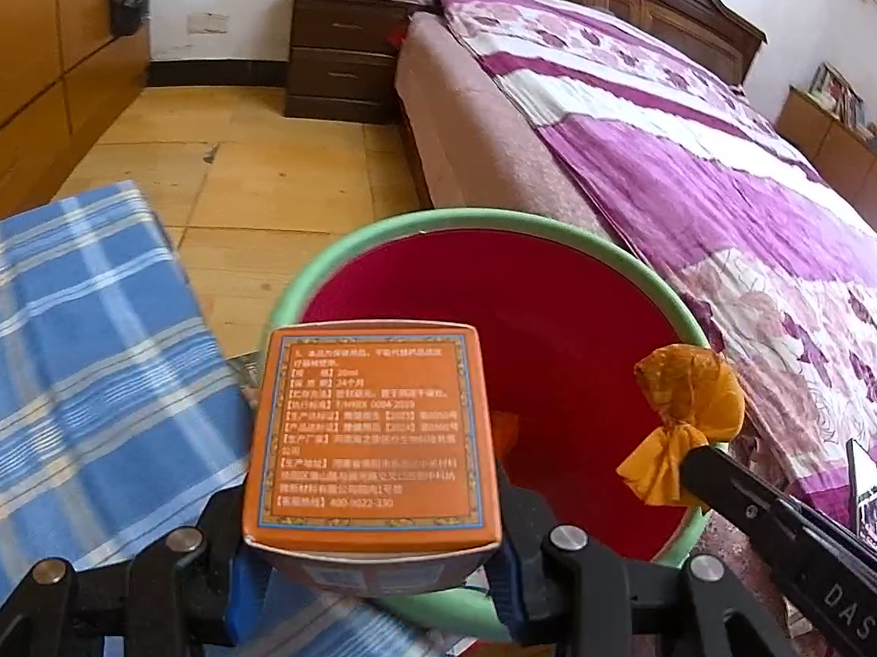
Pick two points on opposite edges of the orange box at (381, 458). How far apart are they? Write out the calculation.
Physical span ~ 4.4 cm
Edge pixels: (251, 458), (493, 458)
Apparent span = 493 - 251 = 242 px
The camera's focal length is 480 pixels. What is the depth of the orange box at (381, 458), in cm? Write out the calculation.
Depth = focal length * physical span / apparent span = 480 * 4.4 / 242 = 8.7 cm
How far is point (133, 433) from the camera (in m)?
0.19
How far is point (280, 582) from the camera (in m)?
0.16
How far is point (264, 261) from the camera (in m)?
1.13
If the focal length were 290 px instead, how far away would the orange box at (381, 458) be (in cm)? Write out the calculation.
Depth = focal length * physical span / apparent span = 290 * 4.4 / 242 = 5.3 cm
